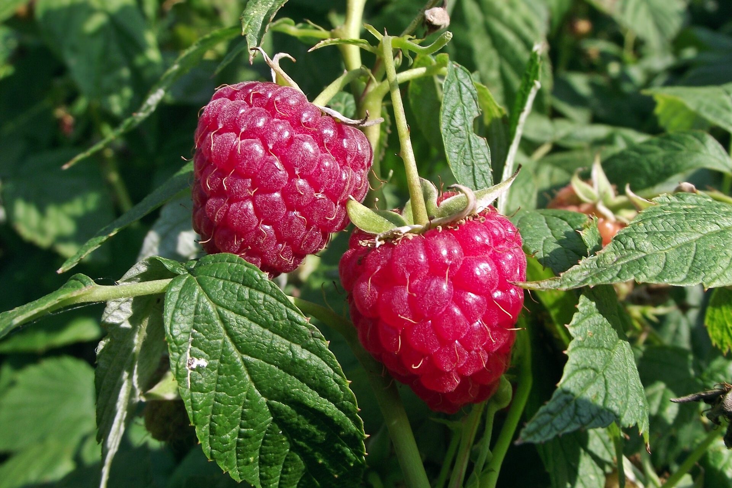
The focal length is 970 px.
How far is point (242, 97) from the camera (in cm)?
10.8
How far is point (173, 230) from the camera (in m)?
0.141
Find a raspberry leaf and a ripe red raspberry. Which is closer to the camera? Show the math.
Raspberry leaf: at (162, 88), depth: about 13.3 cm
Ripe red raspberry: at (439, 305), depth: about 9.9 cm
Compare the depths: 9.9 < 13.3
Closer: ripe red raspberry
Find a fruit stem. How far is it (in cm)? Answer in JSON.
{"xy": [404, 136], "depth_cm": 10.2}
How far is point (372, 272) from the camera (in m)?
0.100
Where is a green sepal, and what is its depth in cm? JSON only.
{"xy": [479, 198], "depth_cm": 10.4}
